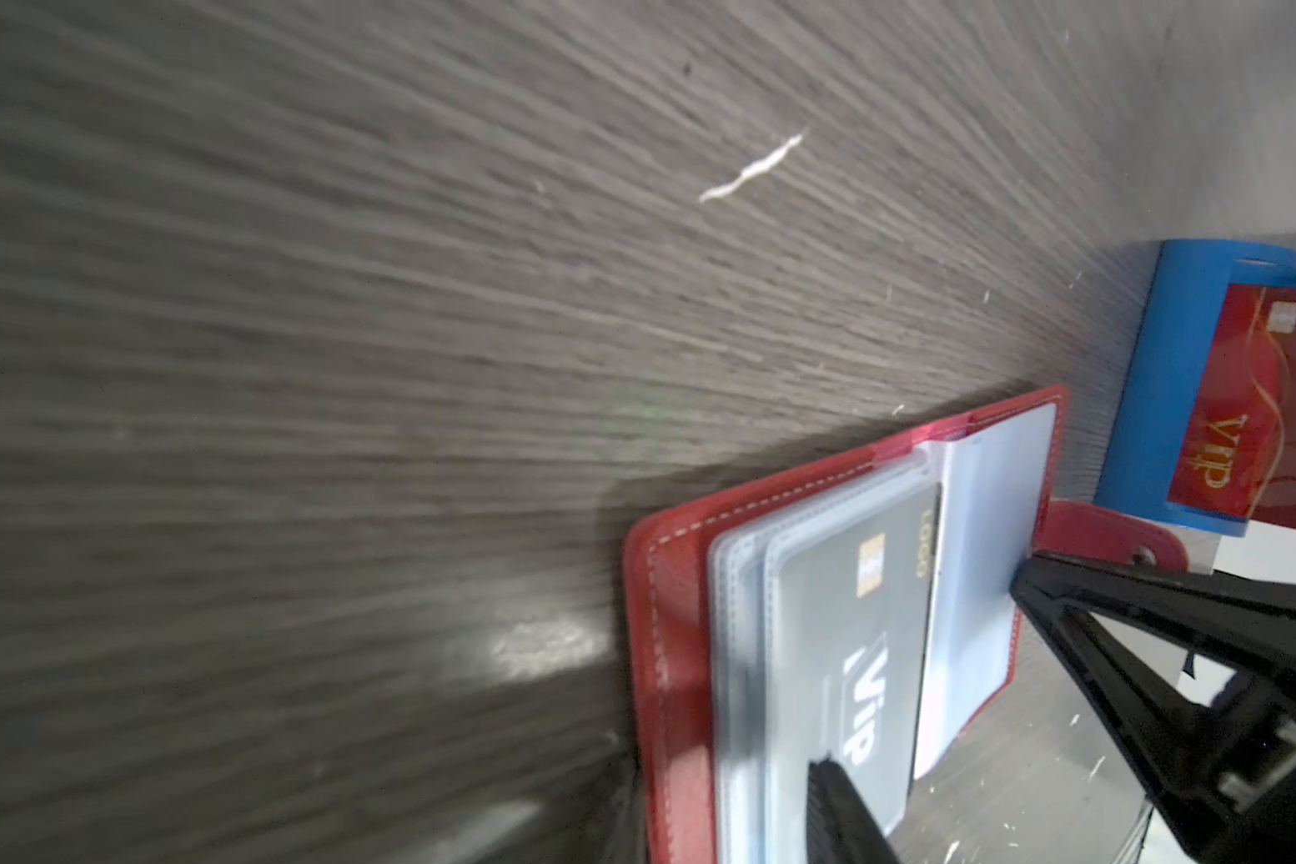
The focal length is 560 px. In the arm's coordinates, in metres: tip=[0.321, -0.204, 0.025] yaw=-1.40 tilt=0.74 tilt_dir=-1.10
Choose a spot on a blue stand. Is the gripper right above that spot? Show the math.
Blue stand: at (1202, 265)
Going straight down, the gripper lands at: (705, 803)
Offset right in the image: about 0.243 m
Offset up in the image: about 0.092 m
Image right, in the arm's axes = (cos(yaw), sin(yaw)) = (cos(-1.40), sin(-1.40)) = (0.170, -0.985)
Image up, in the arm's axes = (-sin(yaw), cos(yaw)) = (0.985, 0.170)
Move = offset right * image right + offset up * image up = 0.243 * (0.170, -0.985) + 0.092 * (0.985, 0.170) = (0.132, -0.224) m
New position = tip + move = (0.321, -0.204) + (0.132, -0.224) = (0.453, -0.428) m
Distance to move = sqrt(0.132^2 + (-0.224)^2) = 0.260 m
Lined up (within 0.02 m)? 0.260 >= 0.02, so no
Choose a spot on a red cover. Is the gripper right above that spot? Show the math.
Red cover: at (662, 557)
Going straight down, the gripper lands at: (705, 803)
Offset right in the image: about -0.006 m
Offset up in the image: about 0.043 m
Image right, in the arm's axes = (cos(yaw), sin(yaw)) = (cos(-1.40), sin(-1.40)) = (0.170, -0.985)
Image up, in the arm's axes = (-sin(yaw), cos(yaw)) = (0.985, 0.170)
Move = offset right * image right + offset up * image up = -0.006 * (0.170, -0.985) + 0.043 * (0.985, 0.170) = (0.041, 0.013) m
New position = tip + move = (0.321, -0.204) + (0.041, 0.013) = (0.362, -0.191) m
Distance to move = sqrt(0.041^2 + 0.013^2) = 0.043 m
Lined up (within 0.02 m)? 0.043 >= 0.02, so no
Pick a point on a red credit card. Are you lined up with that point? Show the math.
Red credit card: at (1291, 342)
Going straight down, the gripper lands at: (705, 803)
Offset right in the image: about 0.258 m
Offset up in the image: about 0.066 m
Image right, in the arm's axes = (cos(yaw), sin(yaw)) = (cos(-1.40), sin(-1.40)) = (0.170, -0.985)
Image up, in the arm's axes = (-sin(yaw), cos(yaw)) = (0.985, 0.170)
Move = offset right * image right + offset up * image up = 0.258 * (0.170, -0.985) + 0.066 * (0.985, 0.170) = (0.109, -0.243) m
New position = tip + move = (0.321, -0.204) + (0.109, -0.243) = (0.430, -0.447) m
Distance to move = sqrt(0.109^2 + (-0.243)^2) = 0.266 m
Lined up (within 0.02 m)? 0.266 >= 0.02, so no
